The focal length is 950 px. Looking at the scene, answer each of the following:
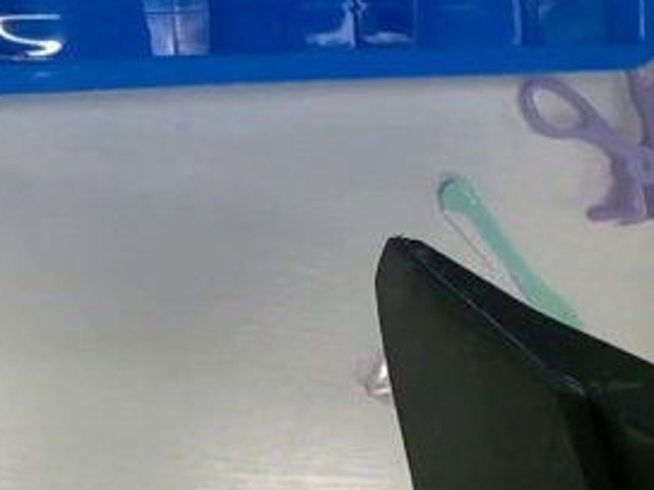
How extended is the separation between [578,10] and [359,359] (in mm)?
179

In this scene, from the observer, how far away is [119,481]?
417mm

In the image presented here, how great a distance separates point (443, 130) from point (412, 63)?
0.346 feet

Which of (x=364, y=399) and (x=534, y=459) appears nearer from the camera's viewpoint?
(x=534, y=459)

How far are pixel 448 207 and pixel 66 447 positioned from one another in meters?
0.20

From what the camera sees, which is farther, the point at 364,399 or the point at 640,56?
the point at 364,399

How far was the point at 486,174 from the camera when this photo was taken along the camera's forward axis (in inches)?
18.00

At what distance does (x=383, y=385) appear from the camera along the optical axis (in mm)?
452

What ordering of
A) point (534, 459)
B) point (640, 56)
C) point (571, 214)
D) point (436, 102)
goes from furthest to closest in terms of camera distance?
point (571, 214) → point (436, 102) → point (640, 56) → point (534, 459)

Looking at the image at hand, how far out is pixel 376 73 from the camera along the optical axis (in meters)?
0.34

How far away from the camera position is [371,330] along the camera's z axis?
448mm

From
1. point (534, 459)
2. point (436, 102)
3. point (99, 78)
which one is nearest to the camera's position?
point (534, 459)

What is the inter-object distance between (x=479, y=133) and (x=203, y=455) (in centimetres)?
19.3

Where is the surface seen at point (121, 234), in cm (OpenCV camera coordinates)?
(-8.8, -0.4, 40.0)

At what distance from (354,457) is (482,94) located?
17.7cm

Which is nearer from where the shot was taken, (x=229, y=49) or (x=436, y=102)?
(x=229, y=49)

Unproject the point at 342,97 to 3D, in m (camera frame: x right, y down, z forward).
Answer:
(0.006, -0.066, 0.426)

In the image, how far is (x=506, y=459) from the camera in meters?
0.10

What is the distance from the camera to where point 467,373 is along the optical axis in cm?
11.4

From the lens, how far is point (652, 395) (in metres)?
0.09

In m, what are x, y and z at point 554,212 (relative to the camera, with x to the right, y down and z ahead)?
(0.105, -0.017, 0.473)

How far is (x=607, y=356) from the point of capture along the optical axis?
10.3 centimetres
